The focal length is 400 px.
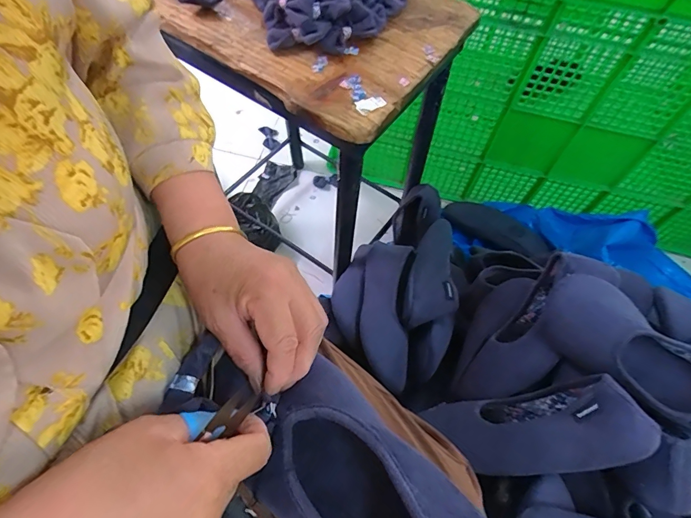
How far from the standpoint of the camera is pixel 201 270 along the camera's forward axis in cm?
28.6

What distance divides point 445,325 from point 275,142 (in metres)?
0.723

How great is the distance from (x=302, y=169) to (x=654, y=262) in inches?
34.50

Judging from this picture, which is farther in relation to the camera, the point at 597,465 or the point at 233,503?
the point at 597,465

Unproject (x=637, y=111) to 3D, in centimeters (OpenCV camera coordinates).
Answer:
(53.0, -26.8, 72.3)

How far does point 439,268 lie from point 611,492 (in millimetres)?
349

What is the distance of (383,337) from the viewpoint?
22.98 inches

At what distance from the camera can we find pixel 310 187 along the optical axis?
3.404 ft

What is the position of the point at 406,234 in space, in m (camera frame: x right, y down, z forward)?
(0.125, -0.050, 0.818)

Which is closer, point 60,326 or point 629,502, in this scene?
point 60,326

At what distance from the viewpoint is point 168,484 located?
0.644ft

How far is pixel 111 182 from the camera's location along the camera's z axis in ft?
0.673

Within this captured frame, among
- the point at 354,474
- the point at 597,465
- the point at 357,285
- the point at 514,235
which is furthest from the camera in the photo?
the point at 514,235

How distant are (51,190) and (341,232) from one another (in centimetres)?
46.6

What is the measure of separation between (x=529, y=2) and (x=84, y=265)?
0.704 m

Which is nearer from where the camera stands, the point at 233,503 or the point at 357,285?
the point at 233,503

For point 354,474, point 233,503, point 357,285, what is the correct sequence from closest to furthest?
1. point 233,503
2. point 354,474
3. point 357,285

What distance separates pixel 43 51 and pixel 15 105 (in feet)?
0.089

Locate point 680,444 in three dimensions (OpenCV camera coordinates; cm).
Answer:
(34.8, 19.3, 41.4)

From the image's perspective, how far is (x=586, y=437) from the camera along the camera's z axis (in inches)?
16.32

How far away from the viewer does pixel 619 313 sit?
1.455ft

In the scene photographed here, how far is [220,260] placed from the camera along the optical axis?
0.286 metres

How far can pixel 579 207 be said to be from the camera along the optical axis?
0.950m
